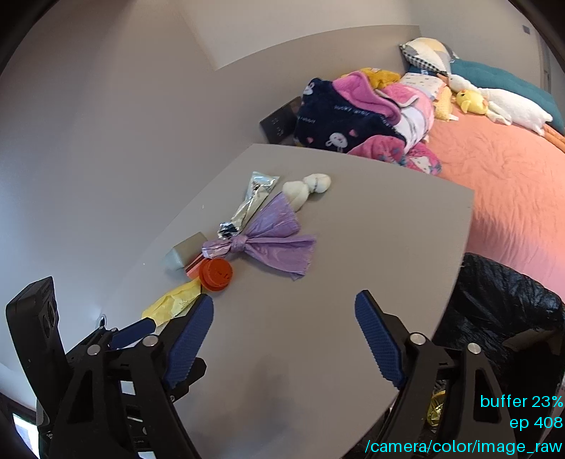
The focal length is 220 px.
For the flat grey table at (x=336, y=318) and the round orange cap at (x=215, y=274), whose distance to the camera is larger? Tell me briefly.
Farther: the round orange cap
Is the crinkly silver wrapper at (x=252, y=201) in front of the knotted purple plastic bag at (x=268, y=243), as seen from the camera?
No
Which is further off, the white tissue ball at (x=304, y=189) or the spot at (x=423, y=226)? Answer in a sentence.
The more distant is the white tissue ball at (x=304, y=189).
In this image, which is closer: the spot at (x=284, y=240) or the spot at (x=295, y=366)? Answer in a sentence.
The spot at (x=295, y=366) is nearer.
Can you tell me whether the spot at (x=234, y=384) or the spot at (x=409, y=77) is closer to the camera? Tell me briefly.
the spot at (x=234, y=384)
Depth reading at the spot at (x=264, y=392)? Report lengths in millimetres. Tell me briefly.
176 mm, roughly.
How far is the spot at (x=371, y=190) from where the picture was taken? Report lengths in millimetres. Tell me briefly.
286 mm, roughly.
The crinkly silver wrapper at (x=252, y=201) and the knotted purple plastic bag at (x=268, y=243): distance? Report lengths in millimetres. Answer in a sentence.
I get 89 mm.
